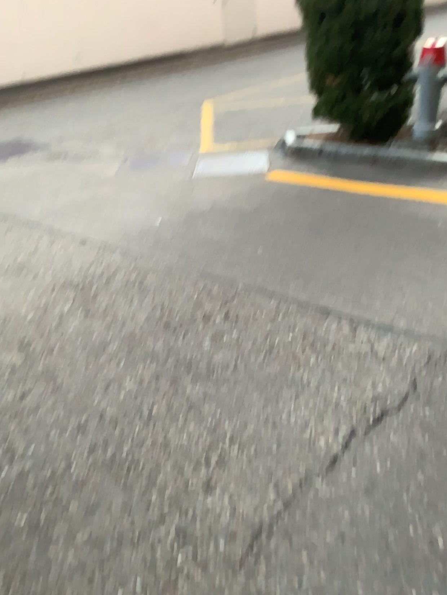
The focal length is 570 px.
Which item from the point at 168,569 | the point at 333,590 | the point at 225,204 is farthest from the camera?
the point at 225,204

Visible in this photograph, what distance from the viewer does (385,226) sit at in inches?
150

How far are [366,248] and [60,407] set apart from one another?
2.07 meters

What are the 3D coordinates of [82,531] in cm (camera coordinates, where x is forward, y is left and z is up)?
(191, 46, -77)

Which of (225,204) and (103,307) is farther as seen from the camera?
(225,204)

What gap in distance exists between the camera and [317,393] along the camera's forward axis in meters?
2.36

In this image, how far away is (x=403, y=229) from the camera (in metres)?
3.73

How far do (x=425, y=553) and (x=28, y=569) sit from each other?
1.20 meters

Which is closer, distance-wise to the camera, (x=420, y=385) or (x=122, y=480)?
(x=122, y=480)

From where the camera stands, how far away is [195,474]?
6.78 ft

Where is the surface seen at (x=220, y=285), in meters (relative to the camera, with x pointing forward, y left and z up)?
(3.33, 0.02, 0.07)

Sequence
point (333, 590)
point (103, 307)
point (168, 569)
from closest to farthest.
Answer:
point (333, 590)
point (168, 569)
point (103, 307)

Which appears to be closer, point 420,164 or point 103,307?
point 103,307

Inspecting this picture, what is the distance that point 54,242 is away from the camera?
14.2 ft

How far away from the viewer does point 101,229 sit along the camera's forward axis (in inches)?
175

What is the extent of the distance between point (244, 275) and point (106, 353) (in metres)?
1.01

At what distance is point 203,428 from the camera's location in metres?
2.27

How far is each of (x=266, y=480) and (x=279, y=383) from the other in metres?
0.54

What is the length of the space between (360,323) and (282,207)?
5.98 feet

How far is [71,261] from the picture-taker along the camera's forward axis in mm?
3946

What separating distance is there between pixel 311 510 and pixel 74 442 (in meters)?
0.98

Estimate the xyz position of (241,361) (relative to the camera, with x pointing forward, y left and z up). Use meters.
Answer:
(2.63, -0.08, -0.29)

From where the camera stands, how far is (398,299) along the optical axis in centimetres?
294
